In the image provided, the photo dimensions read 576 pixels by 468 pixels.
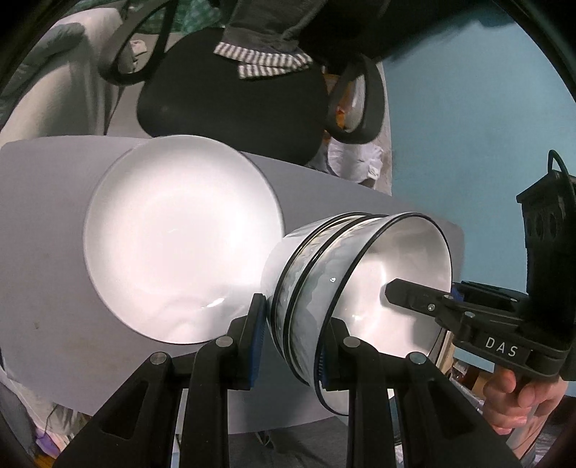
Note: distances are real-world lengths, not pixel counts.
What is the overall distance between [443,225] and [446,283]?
0.341m

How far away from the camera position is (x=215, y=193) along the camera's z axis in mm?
192

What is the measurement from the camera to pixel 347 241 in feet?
0.279

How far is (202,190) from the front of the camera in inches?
7.44

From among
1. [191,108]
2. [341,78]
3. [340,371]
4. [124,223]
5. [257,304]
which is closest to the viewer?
[340,371]

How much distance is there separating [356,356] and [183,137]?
0.180 meters

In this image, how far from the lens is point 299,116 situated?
1.548 feet

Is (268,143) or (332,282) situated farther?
(268,143)

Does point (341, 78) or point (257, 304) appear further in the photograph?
point (341, 78)

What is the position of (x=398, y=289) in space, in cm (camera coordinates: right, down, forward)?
(7.8, 3.3, 13.7)

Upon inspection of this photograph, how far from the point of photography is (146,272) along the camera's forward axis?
0.178m

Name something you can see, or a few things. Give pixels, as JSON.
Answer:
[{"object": "grey round table", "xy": [43, 230]}]

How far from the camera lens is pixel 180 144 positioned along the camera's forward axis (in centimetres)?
15.1

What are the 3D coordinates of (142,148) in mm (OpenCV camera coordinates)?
(-114, -74, 136)

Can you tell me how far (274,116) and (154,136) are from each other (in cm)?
27.7

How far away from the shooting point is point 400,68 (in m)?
0.570

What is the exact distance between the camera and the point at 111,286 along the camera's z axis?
0.142 metres

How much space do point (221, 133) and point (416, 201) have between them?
22.19 inches
